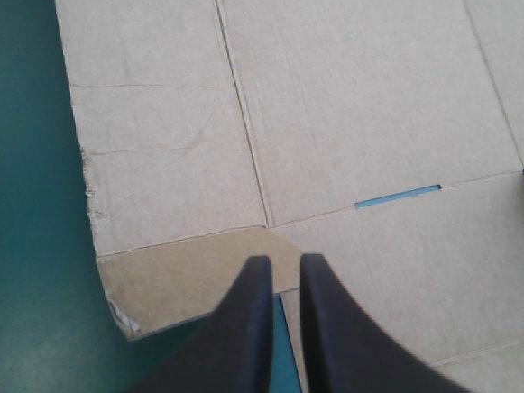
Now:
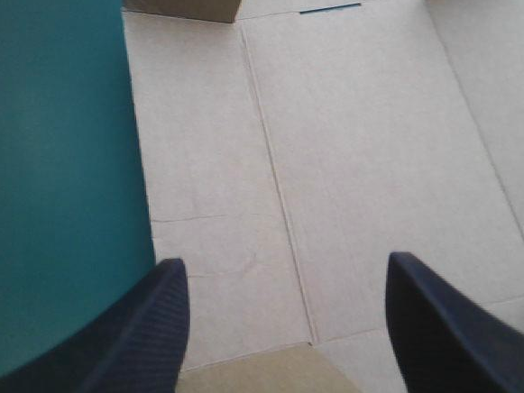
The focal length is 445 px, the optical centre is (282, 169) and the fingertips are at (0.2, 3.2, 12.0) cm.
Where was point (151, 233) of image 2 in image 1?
[71, 99]
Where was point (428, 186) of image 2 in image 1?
[403, 57]
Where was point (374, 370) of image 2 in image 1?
[335, 251]
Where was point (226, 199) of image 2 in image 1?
[165, 66]
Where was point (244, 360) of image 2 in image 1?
[187, 241]
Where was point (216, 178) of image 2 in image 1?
[152, 41]
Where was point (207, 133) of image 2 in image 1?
out of view
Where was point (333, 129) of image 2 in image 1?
out of view
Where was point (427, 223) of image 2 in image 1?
[400, 99]
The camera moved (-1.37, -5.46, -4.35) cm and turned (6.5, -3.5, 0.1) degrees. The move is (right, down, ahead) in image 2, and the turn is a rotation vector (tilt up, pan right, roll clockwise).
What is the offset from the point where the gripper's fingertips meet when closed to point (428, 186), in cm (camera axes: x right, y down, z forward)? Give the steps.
Match in image 1: (403, 57)
Lens distortion: small
Corrected for the turn = (403, 57) rotated by (-6.5, 3.5, -0.1) degrees = (430, 108)
Shift in y = 108 − 186 = -78 px
Pixels from centre = 108 − 169 = -61 px
Depth = (focal length × move down − pixels from centre × move ahead) / shift = (445 × (-5.46) − (-61) × (-4.35)) / (-78) = (-2429.7 − 265.35) / (-78) = -2695.05 / (-78) = 34.6 cm
Right of the camera = (x − centre x) × depth / focal length = (428 − 282) × 34.6 / 445 = 11.4 cm
Down from the camera = (y − centre y) × depth / focal length = (186 − 169) × 34.6 / 445 = 1.3 cm
Offset = (right, down, depth) − fingertips = (11.4, 1.3, 34.6) − (0.2, 3.2, 12.0) = (11.2, -1.9, 22.6) cm
Between the fingers? no
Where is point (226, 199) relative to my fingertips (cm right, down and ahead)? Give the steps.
Match in image 1: (165, 66)
Lens distortion: small
Corrected for the turn = (165, 66) rotated by (-6.5, 3.5, -0.1) degrees = (195, 119)
Shift in y = 119 − 199 = -80 px
Pixels from centre = 119 − 169 = -50 px
Depth = (focal length × move down − pixels from centre × move ahead) / shift = (445 × (-5.46) − (-50) × (-4.35)) / (-80) = (-2429.7 − 217.5) / (-80) = -2647.2 / (-80) = 33.1 cm
Right of the camera = (x − centre x) × depth / focal length = (226 − 282) × 33.1 / 445 = -4.2 cm
Down from the camera = (y − centre y) × depth / focal length = (199 − 169) × 33.1 / 445 = 2.2 cm
Offset = (right, down, depth) − fingertips = (-4.2, 2.2, 33.1) − (0.2, 3.2, 12.0) = (-4.4, -1.0, 21.1) cm
Between the fingers? no
